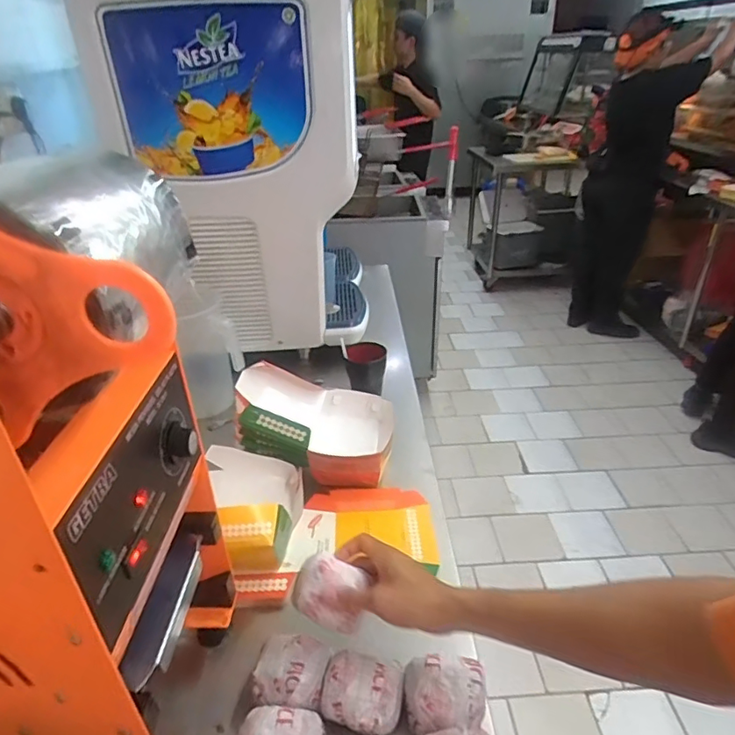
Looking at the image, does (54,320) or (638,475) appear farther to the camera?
(638,475)

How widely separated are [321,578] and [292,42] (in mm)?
841

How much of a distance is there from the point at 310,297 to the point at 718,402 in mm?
2054

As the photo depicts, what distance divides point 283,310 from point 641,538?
1.615m

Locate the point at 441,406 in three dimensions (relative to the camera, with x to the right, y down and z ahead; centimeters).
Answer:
(35.0, 18.4, 253.9)

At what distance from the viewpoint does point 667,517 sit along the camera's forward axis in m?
1.950

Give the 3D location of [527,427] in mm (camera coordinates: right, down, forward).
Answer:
(709, 266, 2381)

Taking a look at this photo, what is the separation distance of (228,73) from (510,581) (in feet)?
5.094

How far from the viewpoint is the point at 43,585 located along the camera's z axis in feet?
1.004

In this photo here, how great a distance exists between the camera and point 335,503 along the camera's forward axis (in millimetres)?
775

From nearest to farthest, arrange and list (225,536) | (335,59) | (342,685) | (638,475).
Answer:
1. (342,685)
2. (225,536)
3. (335,59)
4. (638,475)

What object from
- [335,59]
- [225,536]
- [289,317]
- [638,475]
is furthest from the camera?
[638,475]

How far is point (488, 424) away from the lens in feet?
8.014

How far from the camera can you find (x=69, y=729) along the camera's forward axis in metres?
0.388

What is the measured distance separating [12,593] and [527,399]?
2.484m

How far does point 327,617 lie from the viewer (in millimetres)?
543

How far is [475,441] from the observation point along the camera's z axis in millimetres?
2310

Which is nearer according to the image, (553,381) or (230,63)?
(230,63)

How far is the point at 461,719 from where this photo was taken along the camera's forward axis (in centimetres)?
50.3

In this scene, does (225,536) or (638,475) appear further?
(638,475)

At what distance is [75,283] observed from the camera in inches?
10.14

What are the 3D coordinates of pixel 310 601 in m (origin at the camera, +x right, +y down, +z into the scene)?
(-0.058, 0.236, 0.542)

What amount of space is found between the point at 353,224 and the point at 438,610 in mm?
1930
